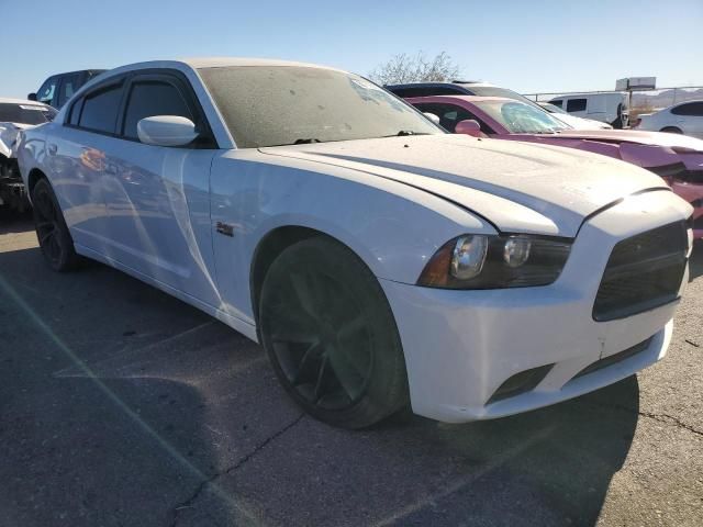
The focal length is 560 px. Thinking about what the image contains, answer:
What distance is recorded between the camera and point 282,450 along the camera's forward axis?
89.9 inches

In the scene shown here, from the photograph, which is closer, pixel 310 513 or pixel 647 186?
pixel 310 513

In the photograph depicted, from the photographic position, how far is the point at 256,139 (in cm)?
284

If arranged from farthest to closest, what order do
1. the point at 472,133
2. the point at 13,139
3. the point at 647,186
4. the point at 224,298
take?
the point at 13,139, the point at 472,133, the point at 224,298, the point at 647,186

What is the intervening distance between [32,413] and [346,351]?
60.4 inches

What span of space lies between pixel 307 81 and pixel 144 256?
4.77 ft

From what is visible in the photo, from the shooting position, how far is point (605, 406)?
251 cm

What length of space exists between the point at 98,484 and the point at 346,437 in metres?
0.97

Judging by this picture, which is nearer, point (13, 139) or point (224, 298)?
point (224, 298)

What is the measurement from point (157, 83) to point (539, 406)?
286 cm

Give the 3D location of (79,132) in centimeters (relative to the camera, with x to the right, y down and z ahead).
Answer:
(-199, -96, 412)

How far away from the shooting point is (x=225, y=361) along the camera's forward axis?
3076 millimetres

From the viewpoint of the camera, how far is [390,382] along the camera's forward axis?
210 centimetres

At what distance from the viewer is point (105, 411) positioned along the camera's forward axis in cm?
262

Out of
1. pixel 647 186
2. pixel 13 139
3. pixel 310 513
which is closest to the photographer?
pixel 310 513

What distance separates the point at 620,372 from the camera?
2.17m

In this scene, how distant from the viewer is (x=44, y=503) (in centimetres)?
202

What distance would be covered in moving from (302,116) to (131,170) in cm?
108

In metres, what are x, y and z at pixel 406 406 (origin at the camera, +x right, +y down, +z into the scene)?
(0.25, 0.64, 2.51)

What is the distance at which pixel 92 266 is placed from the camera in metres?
4.99

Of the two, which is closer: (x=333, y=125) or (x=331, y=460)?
(x=331, y=460)

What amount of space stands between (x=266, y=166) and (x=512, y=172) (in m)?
1.06

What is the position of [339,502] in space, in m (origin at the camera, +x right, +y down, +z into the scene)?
(-0.04, 0.84, 1.98)
